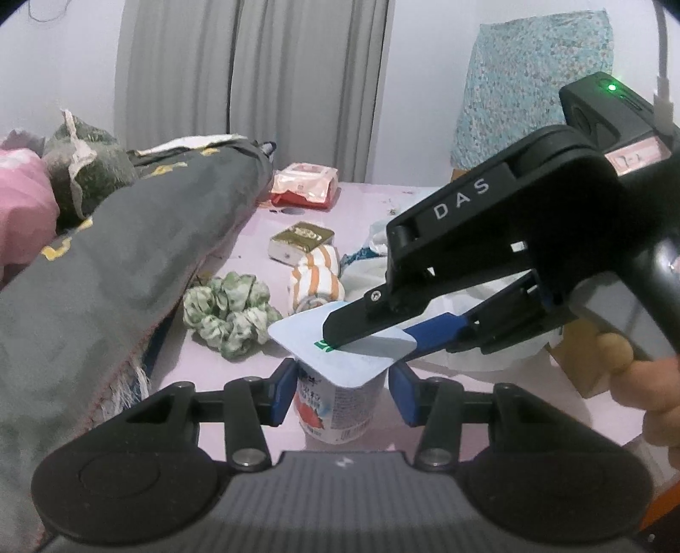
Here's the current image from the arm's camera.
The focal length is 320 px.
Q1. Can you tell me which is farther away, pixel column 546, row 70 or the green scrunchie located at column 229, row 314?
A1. pixel column 546, row 70

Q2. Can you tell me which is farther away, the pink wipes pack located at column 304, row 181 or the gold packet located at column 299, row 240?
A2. pink wipes pack

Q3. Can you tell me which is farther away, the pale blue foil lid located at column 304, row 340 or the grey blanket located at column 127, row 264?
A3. grey blanket

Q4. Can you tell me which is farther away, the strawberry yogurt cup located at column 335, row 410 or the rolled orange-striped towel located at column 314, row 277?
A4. rolled orange-striped towel

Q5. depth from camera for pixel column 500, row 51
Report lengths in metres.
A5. 1.313

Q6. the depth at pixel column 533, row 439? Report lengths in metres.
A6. 0.060

